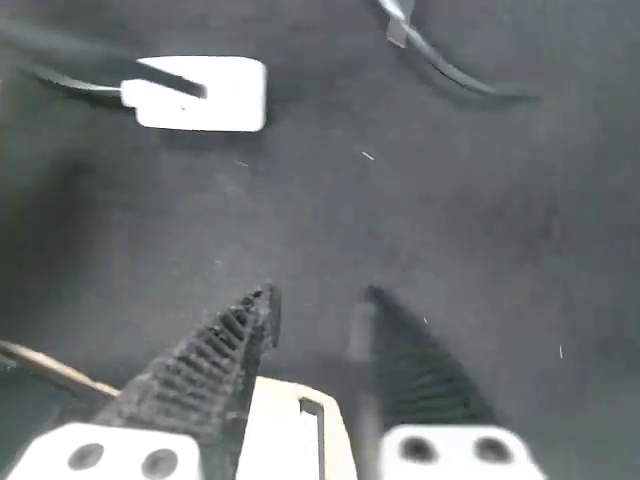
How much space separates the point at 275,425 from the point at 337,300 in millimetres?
86

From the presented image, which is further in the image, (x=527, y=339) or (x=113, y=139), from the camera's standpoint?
(x=527, y=339)

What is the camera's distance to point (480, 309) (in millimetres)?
243

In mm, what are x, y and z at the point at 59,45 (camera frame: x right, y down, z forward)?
(-113, -83, 202)

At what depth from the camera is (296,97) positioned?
8.24 inches

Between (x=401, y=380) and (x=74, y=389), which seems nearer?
(x=401, y=380)

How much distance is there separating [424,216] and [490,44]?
8.3 centimetres

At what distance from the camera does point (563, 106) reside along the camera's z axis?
0.213 metres

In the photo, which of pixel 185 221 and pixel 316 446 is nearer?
pixel 185 221

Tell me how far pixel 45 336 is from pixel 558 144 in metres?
0.279

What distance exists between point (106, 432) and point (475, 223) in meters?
0.195

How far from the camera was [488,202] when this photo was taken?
225mm

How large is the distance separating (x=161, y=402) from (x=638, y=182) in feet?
0.787

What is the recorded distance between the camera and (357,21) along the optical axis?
0.200 meters

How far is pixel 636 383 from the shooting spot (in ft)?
0.845

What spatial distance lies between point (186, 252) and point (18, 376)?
4.60 inches

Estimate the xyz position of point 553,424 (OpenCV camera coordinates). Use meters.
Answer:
(0.139, 0.111, 0.265)

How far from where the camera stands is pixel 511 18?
201mm

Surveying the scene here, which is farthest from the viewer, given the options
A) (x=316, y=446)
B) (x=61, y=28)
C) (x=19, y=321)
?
(x=316, y=446)

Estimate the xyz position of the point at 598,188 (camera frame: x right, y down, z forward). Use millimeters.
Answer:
(139, -22, 224)

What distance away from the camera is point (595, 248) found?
0.233 metres

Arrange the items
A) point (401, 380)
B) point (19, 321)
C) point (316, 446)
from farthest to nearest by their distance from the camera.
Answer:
point (316, 446)
point (19, 321)
point (401, 380)

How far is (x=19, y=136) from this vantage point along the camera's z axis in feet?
0.699
